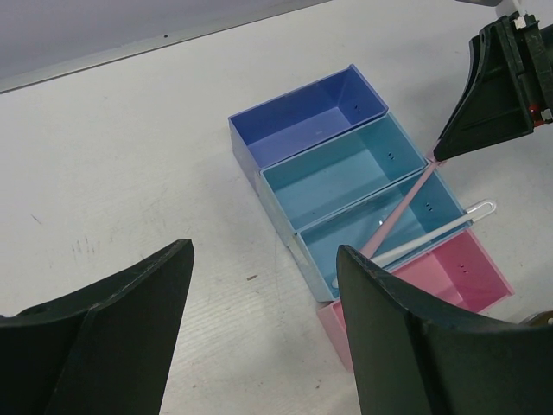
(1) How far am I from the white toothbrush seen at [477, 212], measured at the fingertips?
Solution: About 278 mm.
